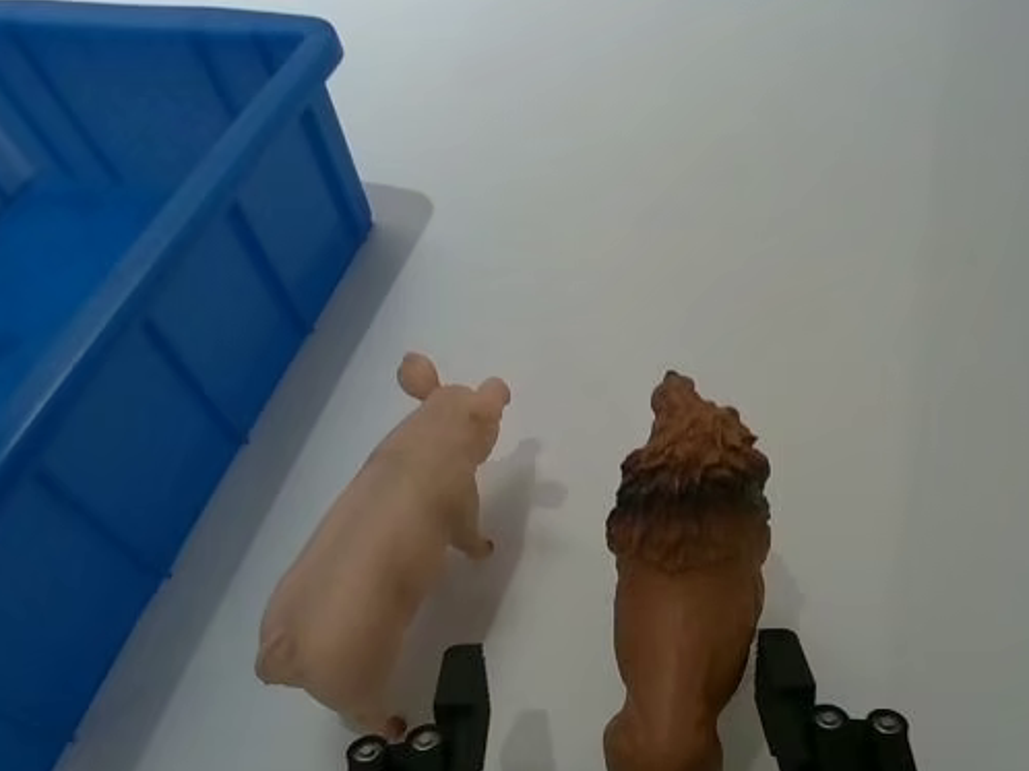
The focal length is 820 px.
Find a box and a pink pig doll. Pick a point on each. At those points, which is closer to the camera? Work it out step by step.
Box: at (189, 317), depth ≈ 21.7 cm
Pink pig doll: at (381, 565), depth ≈ 17.4 cm
Compare the depths: 17.4 < 21.7
Answer: pink pig doll
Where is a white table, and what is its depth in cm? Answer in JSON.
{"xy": [930, 278], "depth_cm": 26.6}
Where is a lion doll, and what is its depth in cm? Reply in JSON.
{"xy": [691, 557], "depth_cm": 16.5}
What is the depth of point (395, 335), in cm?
27.5
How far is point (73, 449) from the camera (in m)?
0.19
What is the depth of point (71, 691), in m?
0.20
